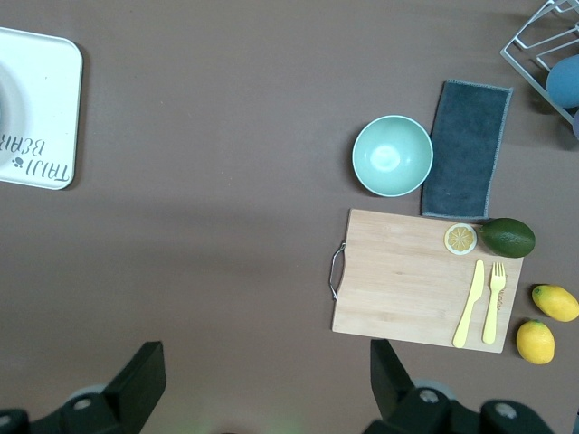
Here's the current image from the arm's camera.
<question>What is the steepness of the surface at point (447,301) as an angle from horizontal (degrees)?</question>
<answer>0 deg.</answer>
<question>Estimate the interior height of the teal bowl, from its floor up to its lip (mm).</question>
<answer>31 mm.</answer>
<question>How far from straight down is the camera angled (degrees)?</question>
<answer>8 deg.</answer>
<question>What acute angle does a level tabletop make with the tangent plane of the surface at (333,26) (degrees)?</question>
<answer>0 deg.</answer>
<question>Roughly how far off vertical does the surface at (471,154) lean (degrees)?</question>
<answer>89 deg.</answer>
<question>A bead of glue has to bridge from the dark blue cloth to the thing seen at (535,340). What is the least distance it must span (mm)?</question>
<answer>205 mm.</answer>
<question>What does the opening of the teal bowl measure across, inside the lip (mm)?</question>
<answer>122 mm.</answer>
